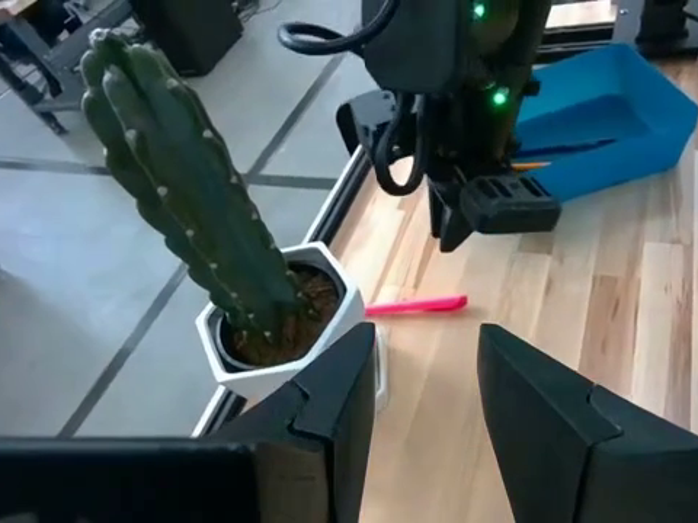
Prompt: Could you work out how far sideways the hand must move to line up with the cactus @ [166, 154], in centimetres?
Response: 12.9 cm to the left

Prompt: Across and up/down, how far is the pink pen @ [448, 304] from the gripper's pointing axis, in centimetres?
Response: 4.9 cm to the right, 15.3 cm down

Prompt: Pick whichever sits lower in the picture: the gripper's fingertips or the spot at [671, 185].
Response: the gripper's fingertips

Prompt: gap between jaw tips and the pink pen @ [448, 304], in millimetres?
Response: 393 mm

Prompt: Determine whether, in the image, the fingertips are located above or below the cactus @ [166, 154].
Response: below

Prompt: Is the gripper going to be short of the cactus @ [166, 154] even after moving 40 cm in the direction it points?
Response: no

